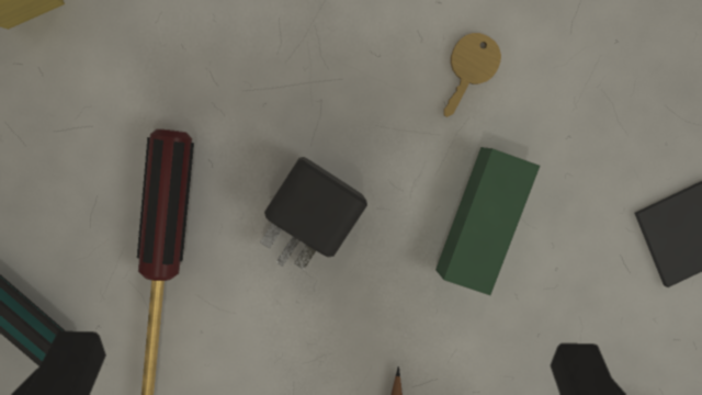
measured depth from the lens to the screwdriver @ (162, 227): 29.8 centimeters
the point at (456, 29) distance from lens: 31.6 centimeters
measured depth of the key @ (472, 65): 31.5 centimeters
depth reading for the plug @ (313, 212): 28.5 centimeters
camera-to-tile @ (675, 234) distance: 33.2 centimeters
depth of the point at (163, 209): 29.7 centimeters
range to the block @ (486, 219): 30.7 centimeters
